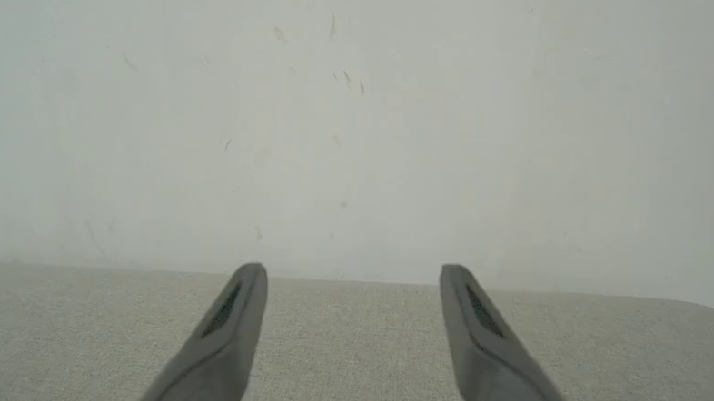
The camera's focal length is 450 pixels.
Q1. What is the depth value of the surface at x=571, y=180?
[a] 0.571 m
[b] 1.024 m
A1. [a]

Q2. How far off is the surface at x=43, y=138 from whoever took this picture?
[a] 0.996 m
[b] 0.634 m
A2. [b]

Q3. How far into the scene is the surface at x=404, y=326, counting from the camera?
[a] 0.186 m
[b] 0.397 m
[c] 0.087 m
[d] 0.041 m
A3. [b]

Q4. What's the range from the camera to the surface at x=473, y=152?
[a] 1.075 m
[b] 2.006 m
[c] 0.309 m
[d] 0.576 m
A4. [d]

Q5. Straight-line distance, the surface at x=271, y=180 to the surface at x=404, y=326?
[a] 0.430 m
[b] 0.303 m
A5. [b]

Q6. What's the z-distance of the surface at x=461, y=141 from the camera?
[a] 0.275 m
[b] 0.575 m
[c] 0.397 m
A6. [b]

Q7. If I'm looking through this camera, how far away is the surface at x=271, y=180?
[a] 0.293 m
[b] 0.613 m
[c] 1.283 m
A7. [b]

